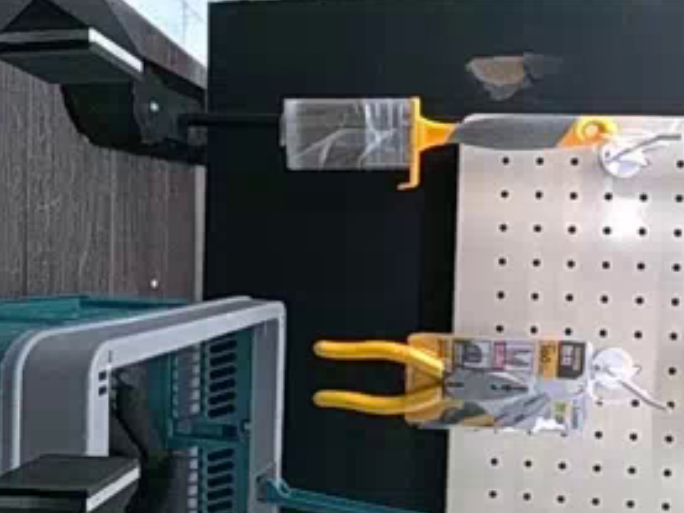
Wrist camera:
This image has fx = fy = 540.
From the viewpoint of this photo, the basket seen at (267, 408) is 361 millimeters away.
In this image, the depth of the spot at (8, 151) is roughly 351 millimeters.
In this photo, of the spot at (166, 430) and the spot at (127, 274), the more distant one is the spot at (127, 274).
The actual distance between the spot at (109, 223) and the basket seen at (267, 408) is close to 206 millimeters.
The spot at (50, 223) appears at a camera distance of 386 millimeters.
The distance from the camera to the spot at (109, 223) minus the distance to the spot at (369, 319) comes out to -76 millimeters.
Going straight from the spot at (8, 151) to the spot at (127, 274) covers 148 millimeters.
